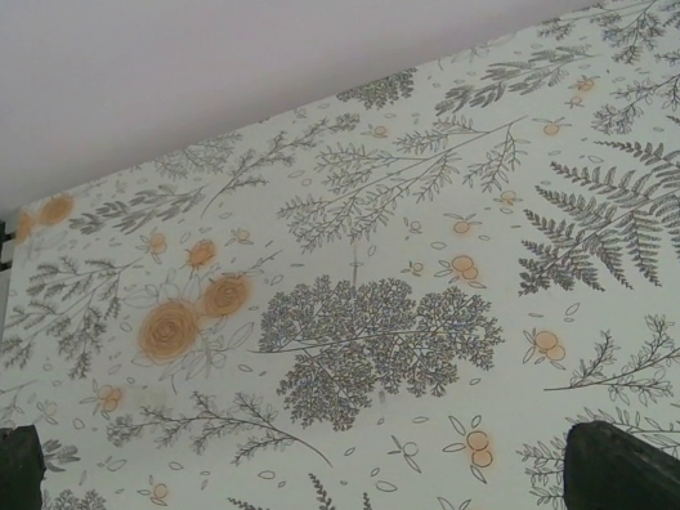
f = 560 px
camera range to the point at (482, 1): 0.394 metres
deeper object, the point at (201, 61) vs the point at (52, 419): The point at (201, 61)
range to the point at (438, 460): 0.264 metres
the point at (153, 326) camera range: 0.335 metres
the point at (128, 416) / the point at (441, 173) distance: 0.236 metres
